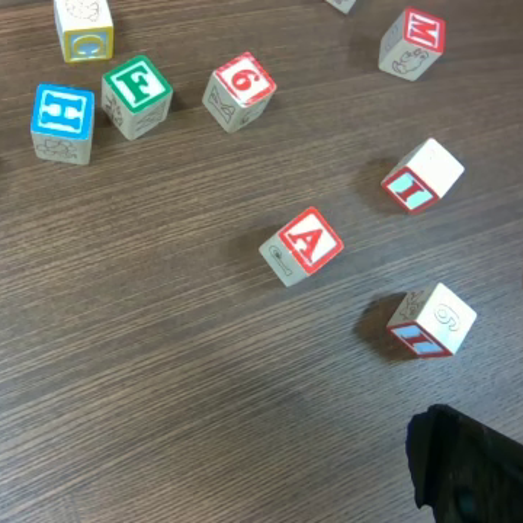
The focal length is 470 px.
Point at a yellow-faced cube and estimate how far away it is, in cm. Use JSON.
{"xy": [79, 45], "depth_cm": 27.5}
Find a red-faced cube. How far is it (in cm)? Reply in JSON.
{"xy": [240, 87], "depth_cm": 27.2}
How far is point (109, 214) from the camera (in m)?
0.269
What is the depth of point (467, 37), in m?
0.364
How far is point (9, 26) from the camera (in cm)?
28.6
